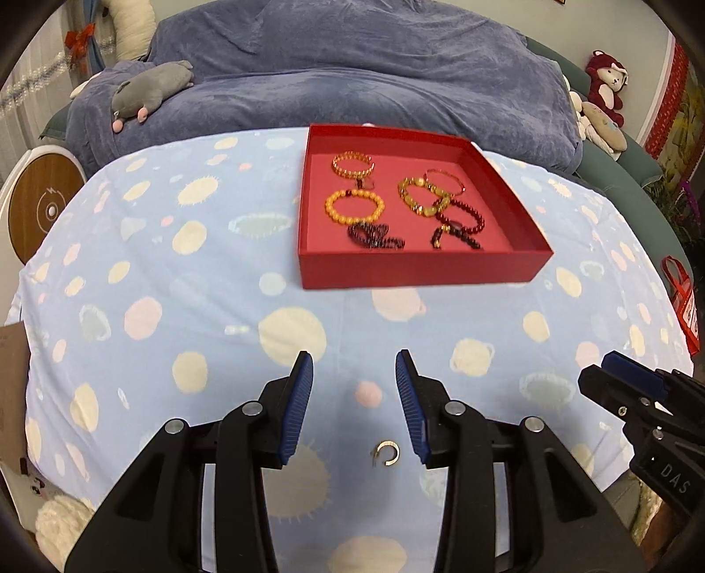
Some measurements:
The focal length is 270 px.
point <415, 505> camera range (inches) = 5
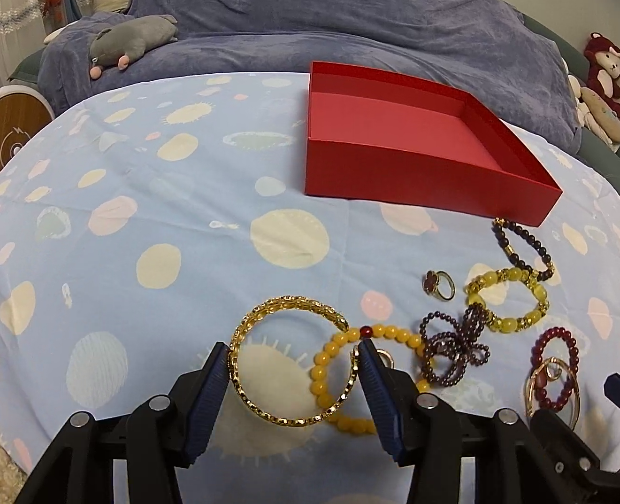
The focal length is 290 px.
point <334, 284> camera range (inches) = 7
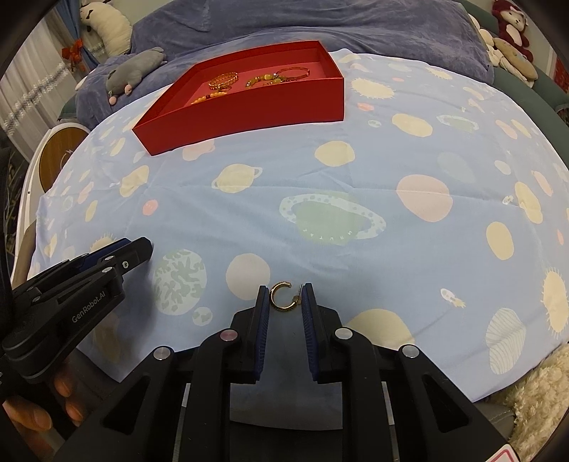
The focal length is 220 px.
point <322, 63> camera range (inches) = 11
